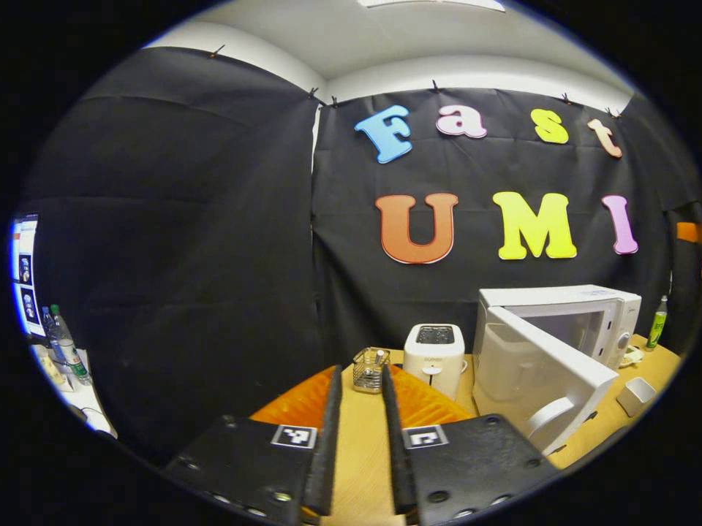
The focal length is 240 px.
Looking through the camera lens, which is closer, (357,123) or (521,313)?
(521,313)

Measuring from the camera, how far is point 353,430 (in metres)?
0.309

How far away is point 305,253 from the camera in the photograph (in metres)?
0.879

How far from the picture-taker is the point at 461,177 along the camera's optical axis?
75.4cm

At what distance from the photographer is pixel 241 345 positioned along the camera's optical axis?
65.0cm

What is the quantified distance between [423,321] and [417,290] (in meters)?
0.128

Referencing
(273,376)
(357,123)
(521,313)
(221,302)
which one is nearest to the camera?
(521,313)

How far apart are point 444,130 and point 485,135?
17.5cm

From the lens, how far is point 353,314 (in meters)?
0.876

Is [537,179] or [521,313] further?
[537,179]

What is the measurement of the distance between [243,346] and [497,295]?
759mm

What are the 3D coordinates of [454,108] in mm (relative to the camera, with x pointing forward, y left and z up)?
(738, -435, 780)

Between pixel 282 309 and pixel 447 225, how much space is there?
66.8 centimetres

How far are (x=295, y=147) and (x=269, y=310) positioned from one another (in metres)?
0.730

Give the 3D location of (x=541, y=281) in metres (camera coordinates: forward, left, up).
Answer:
(0.628, -0.674, -0.072)

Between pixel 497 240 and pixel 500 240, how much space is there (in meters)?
0.011

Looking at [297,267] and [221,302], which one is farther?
[297,267]

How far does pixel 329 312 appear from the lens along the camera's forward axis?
0.903 m

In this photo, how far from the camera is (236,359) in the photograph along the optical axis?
627 millimetres

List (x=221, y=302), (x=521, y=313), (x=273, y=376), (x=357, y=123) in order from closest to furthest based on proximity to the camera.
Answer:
(x=521, y=313), (x=221, y=302), (x=273, y=376), (x=357, y=123)

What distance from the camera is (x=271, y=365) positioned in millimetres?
719

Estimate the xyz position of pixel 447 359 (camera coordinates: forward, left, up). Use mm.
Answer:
(352, -167, -193)

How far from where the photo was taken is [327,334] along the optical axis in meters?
0.904
